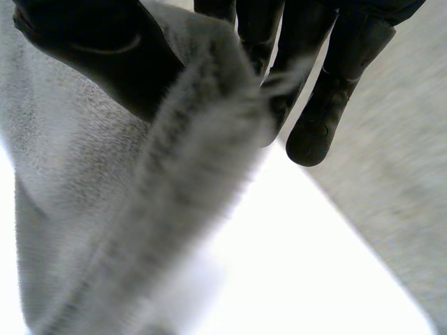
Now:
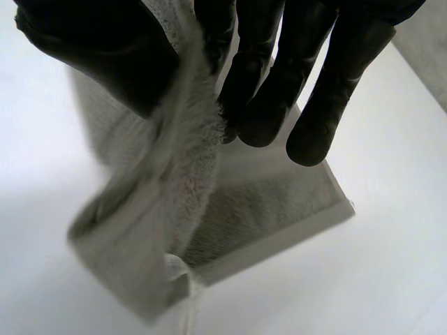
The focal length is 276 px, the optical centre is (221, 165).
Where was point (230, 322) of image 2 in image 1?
out of view
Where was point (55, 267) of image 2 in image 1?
out of view
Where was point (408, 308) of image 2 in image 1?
out of view
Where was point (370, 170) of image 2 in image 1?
[279, 278]
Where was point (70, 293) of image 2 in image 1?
out of view
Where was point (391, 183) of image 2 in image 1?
[298, 287]
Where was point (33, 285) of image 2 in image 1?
out of view
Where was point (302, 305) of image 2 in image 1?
out of view
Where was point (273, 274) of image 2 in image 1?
out of view
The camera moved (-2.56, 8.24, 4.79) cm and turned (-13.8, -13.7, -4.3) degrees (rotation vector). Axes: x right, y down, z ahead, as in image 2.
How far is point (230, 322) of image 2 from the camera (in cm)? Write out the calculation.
Same point in image 1: out of view, so can't triangulate
Depth by eye ~ 26.0 cm
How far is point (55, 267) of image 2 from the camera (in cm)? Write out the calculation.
Same point in image 1: out of view, so can't triangulate
Depth by eye ~ 23.5 cm
